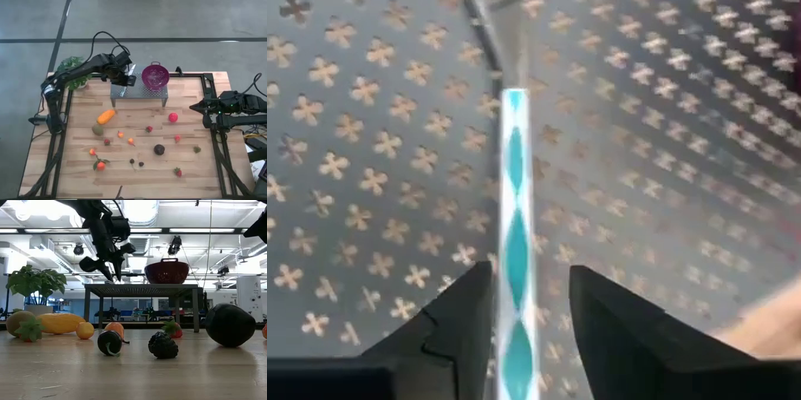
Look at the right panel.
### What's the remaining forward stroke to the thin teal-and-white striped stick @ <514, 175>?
1.8 cm ahead.

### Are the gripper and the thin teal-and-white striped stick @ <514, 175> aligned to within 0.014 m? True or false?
false

